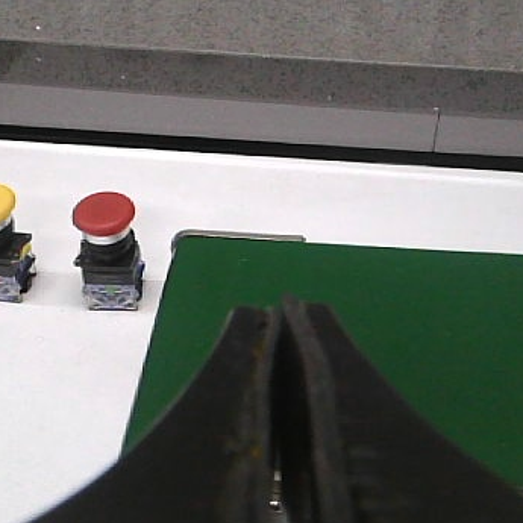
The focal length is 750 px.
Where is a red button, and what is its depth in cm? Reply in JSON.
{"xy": [103, 216], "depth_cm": 45.8}
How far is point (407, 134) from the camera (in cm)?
62.1
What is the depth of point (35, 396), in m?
0.443
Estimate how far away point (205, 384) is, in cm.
8.7
